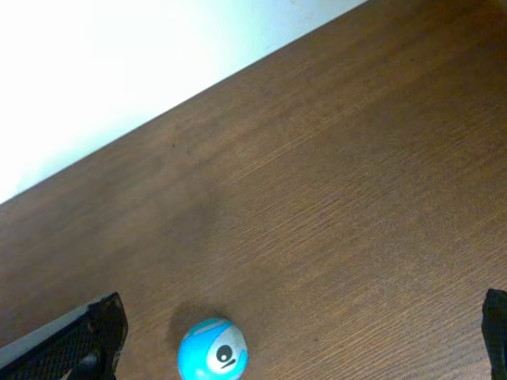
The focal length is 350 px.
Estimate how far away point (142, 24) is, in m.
0.37
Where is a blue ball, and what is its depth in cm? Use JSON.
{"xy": [214, 356], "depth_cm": 28.1}
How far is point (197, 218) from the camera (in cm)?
39.7
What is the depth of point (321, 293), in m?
0.34
